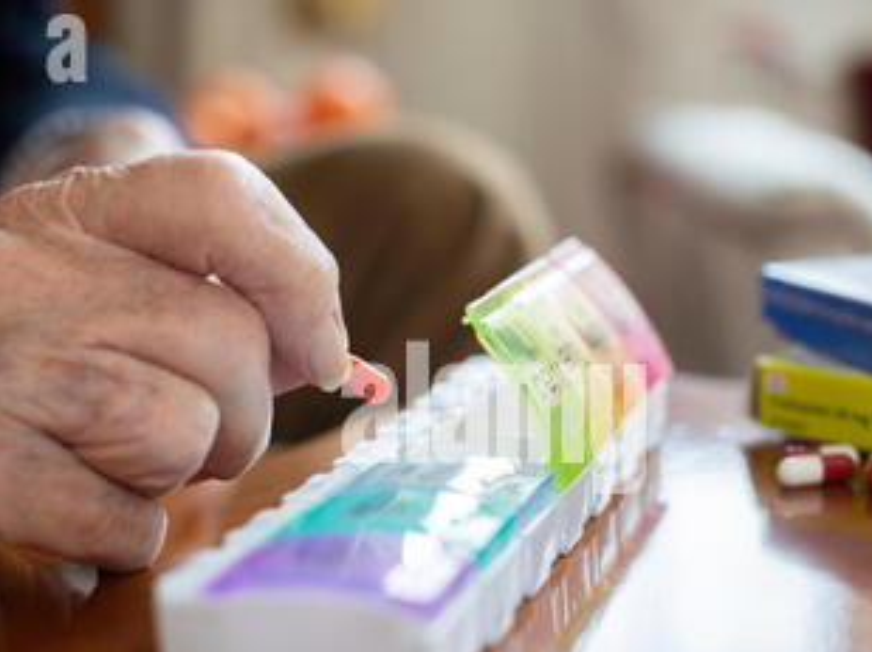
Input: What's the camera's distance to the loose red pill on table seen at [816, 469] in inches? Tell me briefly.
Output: The depth is 28.0 inches.
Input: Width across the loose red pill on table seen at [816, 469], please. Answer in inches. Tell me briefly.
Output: Roughly 0.3 inches.
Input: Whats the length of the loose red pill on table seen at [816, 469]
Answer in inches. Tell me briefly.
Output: I make the loose red pill on table seen at [816, 469] about 0.9 inches.
